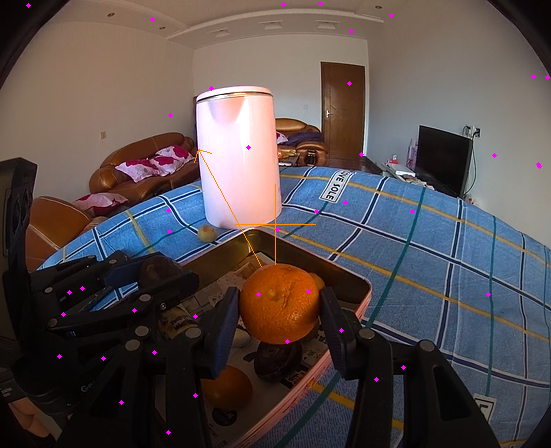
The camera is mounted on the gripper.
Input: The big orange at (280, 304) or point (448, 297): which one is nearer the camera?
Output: The big orange at (280, 304).
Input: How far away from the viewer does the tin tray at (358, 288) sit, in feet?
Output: About 0.6 feet.
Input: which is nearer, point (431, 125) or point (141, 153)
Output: Point (431, 125).
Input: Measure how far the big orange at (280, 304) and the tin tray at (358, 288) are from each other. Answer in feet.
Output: About 0.3 feet.
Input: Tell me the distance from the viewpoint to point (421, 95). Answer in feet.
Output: About 5.0 feet.
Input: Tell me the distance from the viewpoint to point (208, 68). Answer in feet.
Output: About 10.2 feet.
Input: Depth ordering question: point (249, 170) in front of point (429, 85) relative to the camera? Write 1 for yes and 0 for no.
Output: 1
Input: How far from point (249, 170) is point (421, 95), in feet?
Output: About 8.2 feet.
